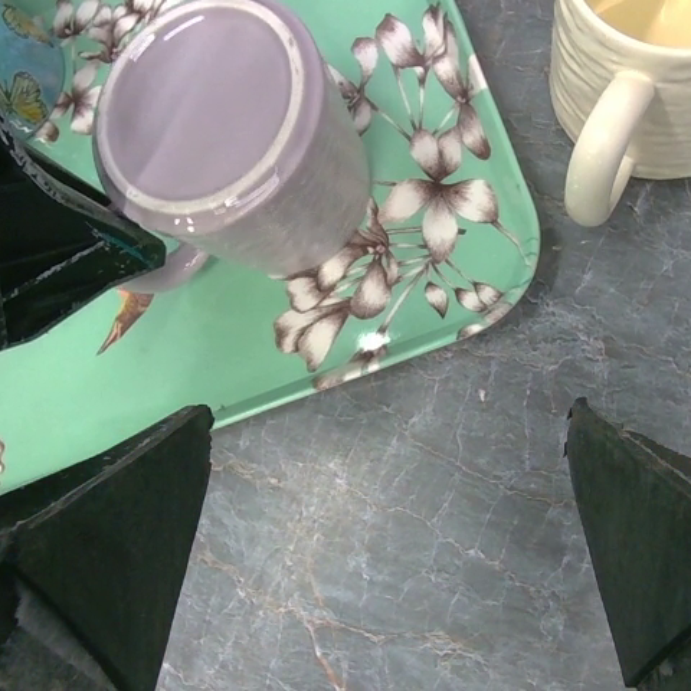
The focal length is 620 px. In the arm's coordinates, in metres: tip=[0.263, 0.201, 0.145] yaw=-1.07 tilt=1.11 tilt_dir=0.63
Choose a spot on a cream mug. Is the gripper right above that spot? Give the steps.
Cream mug: at (674, 71)
Spot straight below the gripper: (471, 444)
Gap right in the image ~ 0.083 m
Gap up in the image ~ 0.116 m
Image right, in the arm's axes = (cos(yaw), sin(yaw)) = (cos(-1.07), sin(-1.07)) = (0.480, -0.877)
Image up, in the arm's axes = (-sin(yaw), cos(yaw)) = (0.877, 0.480)
Move = gap right * image right + gap up * image up = 0.083 * (0.480, -0.877) + 0.116 * (0.877, 0.480) = (0.142, -0.017) m
New position = tip + move = (0.263, 0.201) + (0.142, -0.017) = (0.405, 0.184) m
Distance to move = sqrt(0.142**2 + (-0.017)**2) = 0.143 m
Lined up (within 0.02 m)? 0.143 >= 0.02, so no
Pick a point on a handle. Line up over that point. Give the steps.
Handle: at (598, 169)
Spot straight below the gripper: (471, 444)
Gap right in the image ~ 0.058 m
Gap up in the image ~ 0.090 m
Image right, in the arm's axes = (cos(yaw), sin(yaw)) = (cos(-1.07), sin(-1.07)) = (0.480, -0.877)
Image up, in the arm's axes = (-sin(yaw), cos(yaw)) = (0.877, 0.480)
Move = gap right * image right + gap up * image up = 0.058 * (0.480, -0.877) + 0.090 * (0.877, 0.480) = (0.107, -0.008) m
New position = tip + move = (0.263, 0.201) + (0.107, -0.008) = (0.370, 0.193) m
Distance to move = sqrt(0.107**2 + (-0.008)**2) = 0.107 m
Lined up already (within 0.02 m)? 0.107 >= 0.02, so no
